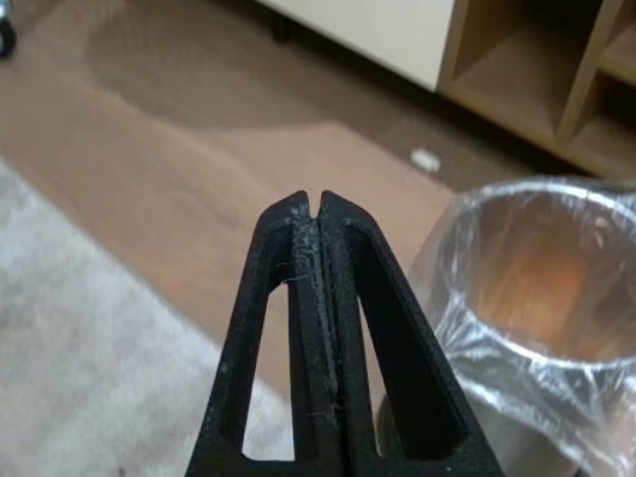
lens-to-surface at (x=251, y=78) distance	134.6 centimetres
closer to viewer the surface at (x=208, y=270) vs the surface at (x=51, y=424)	the surface at (x=51, y=424)
measured depth of the surface at (x=188, y=400)	90.2 centimetres
proximity winner the surface at (x=249, y=179) vs the surface at (x=470, y=285)	the surface at (x=470, y=285)
the surface at (x=521, y=171) depth from viewpoint	121.3 centimetres
distance between the surface at (x=51, y=424) and the surface at (x=251, y=78)	70.8 centimetres
distance between the surface at (x=208, y=270) and the surface at (x=188, y=400)	20.7 centimetres
